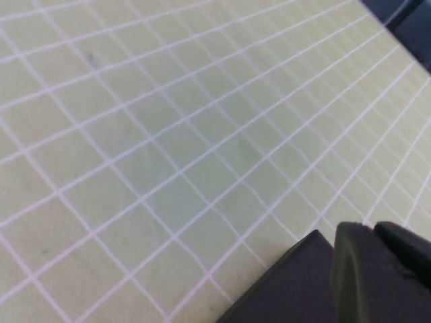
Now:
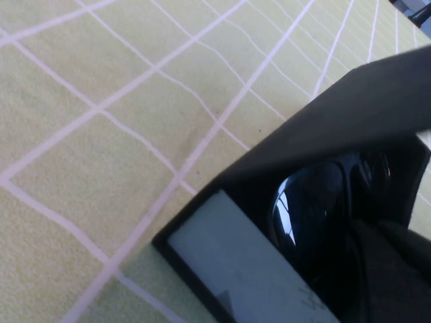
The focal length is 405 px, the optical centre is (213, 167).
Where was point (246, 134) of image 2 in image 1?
[229, 279]
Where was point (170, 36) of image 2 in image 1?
[193, 206]
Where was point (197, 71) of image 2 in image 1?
[206, 232]
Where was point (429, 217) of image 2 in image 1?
out of view
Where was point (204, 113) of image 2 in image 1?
[201, 266]
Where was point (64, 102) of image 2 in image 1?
[116, 269]
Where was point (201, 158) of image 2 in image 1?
[189, 301]
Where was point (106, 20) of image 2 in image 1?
[153, 204]
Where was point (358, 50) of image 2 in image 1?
[375, 181]
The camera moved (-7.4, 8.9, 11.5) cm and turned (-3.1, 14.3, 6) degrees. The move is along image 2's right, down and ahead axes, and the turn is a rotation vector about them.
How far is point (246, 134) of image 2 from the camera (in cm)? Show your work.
Same point in image 1: (229, 279)
Lens distortion: small
With the camera's turn undone = (229, 279) rotated by (3.1, -14.3, -6) degrees = (138, 261)
Disparity in y = 261 - 134 = 127 px
Pixels from centre = 261 - 167 = 94 px
Depth = (focal length × move down - pixels from centre × move ahead) / disparity = (405 × 8.9 - 94 × 11.5) / 127 = (3604.5 - 1081) / 127 = 2523.5 / 127 = 19.9 cm
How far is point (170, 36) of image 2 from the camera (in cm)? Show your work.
Same point in image 1: (193, 206)
Lens distortion: small
With the camera's turn undone = (193, 206) rotated by (3.1, -14.3, -6) degrees = (92, 193)
Disparity in y = 193 - 36 = 157 px
Pixels from centre = 193 - 167 = 26 px
Depth = (focal length × move down - pixels from centre × move ahead) / disparity = (405 × 8.9 - 26 × 11.5) / 157 = (3604.5 - 299) / 157 = 3305.5 / 157 = 21.1 cm
